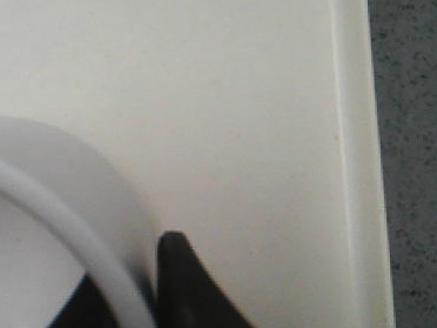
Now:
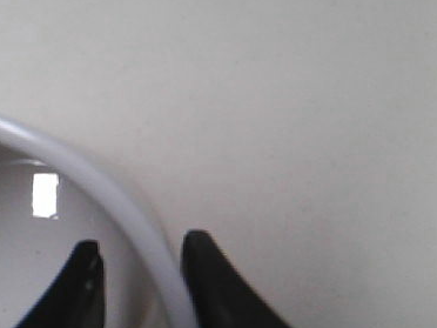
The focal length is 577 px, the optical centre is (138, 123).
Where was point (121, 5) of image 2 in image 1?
[33, 6]
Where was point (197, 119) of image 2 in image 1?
[113, 106]
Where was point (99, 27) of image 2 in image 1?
[14, 29]
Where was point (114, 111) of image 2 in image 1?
[35, 105]
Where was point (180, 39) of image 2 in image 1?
[91, 34]
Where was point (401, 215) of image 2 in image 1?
[301, 176]
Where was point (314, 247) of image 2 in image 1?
[226, 212]
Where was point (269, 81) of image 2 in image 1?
[176, 66]
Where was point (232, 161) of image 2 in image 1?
[147, 142]
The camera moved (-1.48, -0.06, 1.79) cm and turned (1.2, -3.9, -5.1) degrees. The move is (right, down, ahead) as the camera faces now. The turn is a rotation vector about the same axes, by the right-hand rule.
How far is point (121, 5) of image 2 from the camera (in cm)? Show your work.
In image 1: (33, 6)
Lens distortion: small
Corrected for the turn = (33, 6) rotated by (-1.2, 3.9, 5.1) degrees = (84, 13)
Parallax in x = 84 - 121 = -37 px
Pixels from centre = 84 - 138 = -54 px
Depth = (focal length * move right - pixels from centre * move ahead) / parallax = (577 * (-1.48) - (-54) * 1.79) / (-37) = (-853.96 - (-96.66)) / (-37) = -757.3 / (-37) = 20.5 cm
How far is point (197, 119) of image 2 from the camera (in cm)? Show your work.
In image 1: (113, 106)
Lens distortion: small
Corrected for the turn = (113, 106) rotated by (-1.2, 3.9, 5.1) degrees = (153, 118)
Parallax in x = 153 - 197 = -44 px
Pixels from centre = 153 - 138 = 15 px
Depth = (focal length * move right - pixels from centre * move ahead) / parallax = (577 * (-1.48) - 15 * 1.79) / (-44) = (-853.96 - 26.85) / (-44) = -880.81 / (-44) = 20.0 cm
